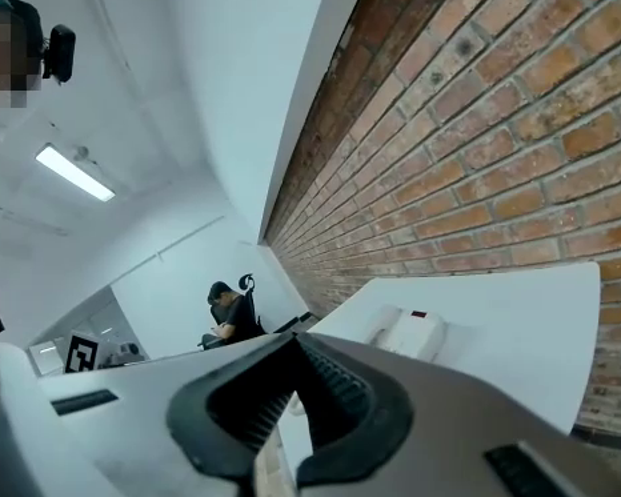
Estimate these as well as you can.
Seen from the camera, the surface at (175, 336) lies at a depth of 2.44 meters.
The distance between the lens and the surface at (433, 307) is 0.47 meters.
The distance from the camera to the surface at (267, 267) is 2.87 meters.
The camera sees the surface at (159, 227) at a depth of 2.48 meters.
